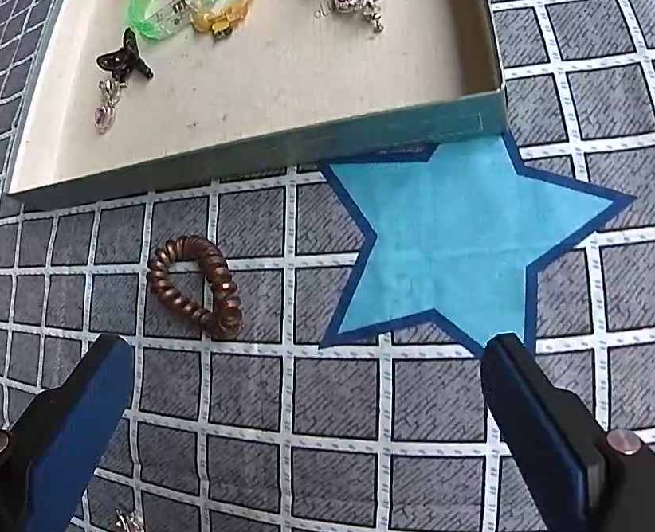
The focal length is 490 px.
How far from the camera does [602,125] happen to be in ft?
0.58

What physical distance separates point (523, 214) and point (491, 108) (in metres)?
0.04

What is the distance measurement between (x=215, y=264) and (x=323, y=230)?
0.05m

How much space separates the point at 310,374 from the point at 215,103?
14.8 centimetres

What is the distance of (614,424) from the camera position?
0.513 ft

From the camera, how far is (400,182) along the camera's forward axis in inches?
8.10

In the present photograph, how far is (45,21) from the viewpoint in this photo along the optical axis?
1.162 feet

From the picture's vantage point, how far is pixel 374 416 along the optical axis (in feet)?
0.63

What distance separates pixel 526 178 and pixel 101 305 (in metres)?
0.23

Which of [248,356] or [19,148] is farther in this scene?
[19,148]

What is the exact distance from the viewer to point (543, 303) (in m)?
0.18

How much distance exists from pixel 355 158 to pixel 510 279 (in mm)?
86

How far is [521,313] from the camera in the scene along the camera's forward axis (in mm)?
178

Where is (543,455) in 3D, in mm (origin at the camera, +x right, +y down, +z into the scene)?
(40, 36, 81)

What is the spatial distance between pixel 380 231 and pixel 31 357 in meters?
0.23

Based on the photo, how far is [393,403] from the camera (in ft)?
0.63

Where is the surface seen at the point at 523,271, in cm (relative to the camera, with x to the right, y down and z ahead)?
(7.6, 0.3, 18.1)

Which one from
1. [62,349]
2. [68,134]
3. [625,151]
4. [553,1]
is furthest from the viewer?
[68,134]

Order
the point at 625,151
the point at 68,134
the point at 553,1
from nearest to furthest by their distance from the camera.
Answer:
1. the point at 625,151
2. the point at 553,1
3. the point at 68,134

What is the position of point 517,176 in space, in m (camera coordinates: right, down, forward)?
(0.078, -0.035, 0.187)

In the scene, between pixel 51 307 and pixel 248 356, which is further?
pixel 51 307

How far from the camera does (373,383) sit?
19.5 cm
